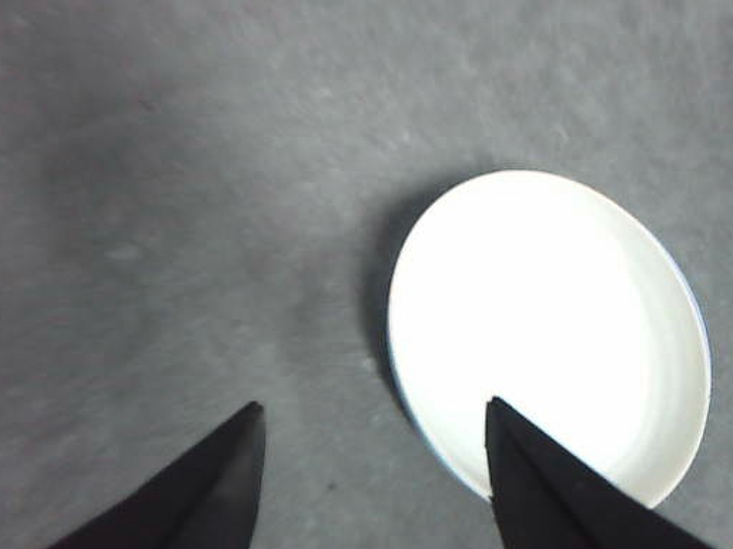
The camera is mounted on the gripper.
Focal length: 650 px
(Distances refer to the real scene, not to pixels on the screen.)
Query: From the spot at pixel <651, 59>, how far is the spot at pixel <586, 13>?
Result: 6.0 cm
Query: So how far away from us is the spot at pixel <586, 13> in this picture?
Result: 48.6 cm
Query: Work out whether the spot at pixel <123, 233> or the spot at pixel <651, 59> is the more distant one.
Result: the spot at pixel <651, 59>
